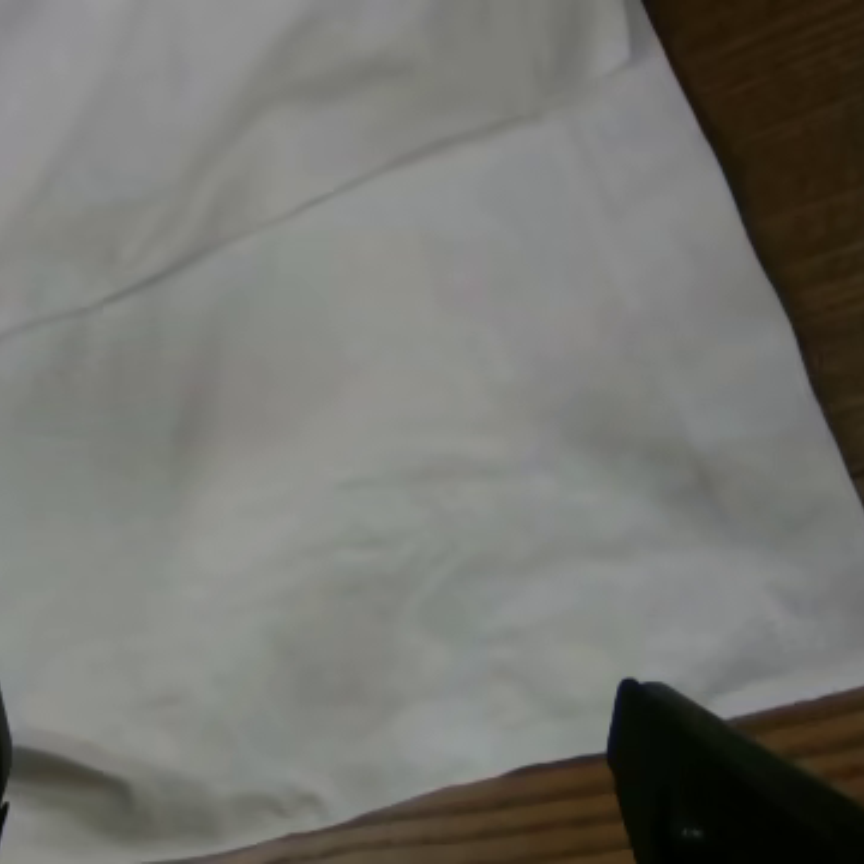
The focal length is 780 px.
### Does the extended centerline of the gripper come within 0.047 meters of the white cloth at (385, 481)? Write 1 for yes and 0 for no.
1

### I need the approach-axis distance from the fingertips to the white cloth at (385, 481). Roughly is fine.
9 centimeters

